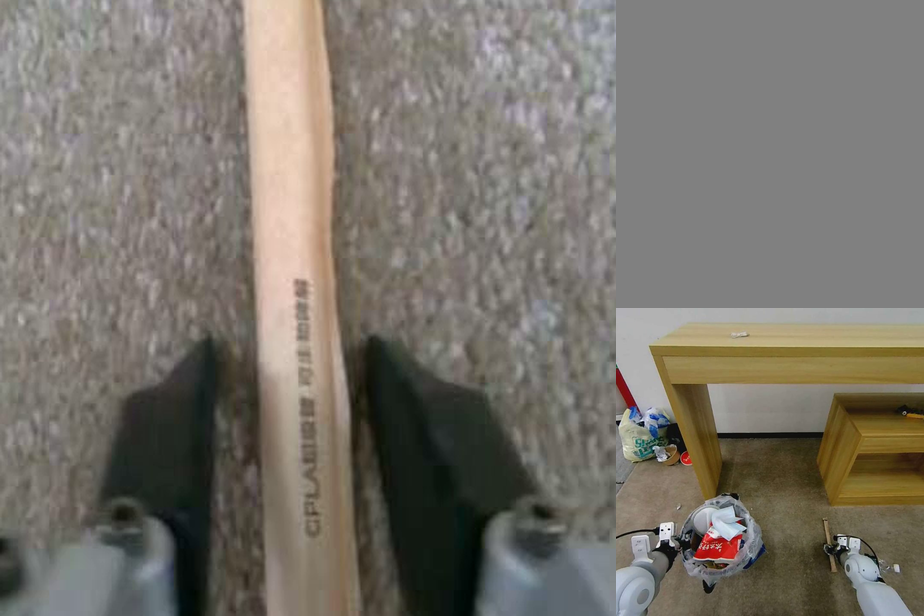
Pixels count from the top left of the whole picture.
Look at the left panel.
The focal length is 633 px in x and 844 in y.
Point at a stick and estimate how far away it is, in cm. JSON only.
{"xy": [294, 251], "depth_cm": 12.1}
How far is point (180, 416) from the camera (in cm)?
10.4
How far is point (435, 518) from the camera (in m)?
0.093
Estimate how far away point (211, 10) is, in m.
0.156
